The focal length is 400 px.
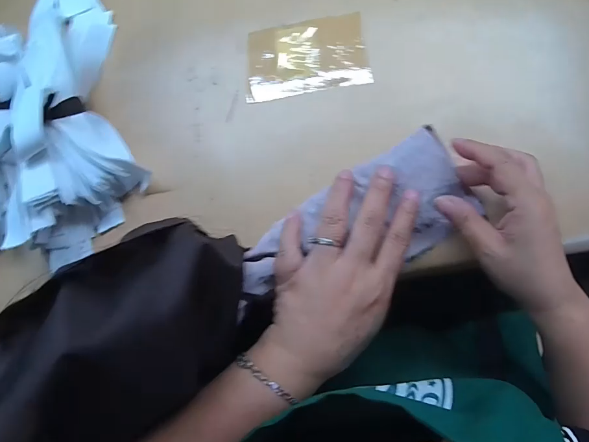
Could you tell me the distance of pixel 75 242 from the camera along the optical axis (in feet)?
1.13

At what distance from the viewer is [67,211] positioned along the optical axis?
1.112ft

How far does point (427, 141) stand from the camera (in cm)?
27.3

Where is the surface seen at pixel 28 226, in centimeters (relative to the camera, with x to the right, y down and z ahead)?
(-23.7, 0.0, 29.7)

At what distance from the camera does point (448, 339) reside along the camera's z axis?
0.35 metres

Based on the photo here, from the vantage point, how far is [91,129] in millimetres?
329

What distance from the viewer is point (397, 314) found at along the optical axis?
36.4 centimetres

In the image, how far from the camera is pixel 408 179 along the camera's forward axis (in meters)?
0.28

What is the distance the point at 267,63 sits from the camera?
32.9cm

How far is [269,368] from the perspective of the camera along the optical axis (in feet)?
0.80
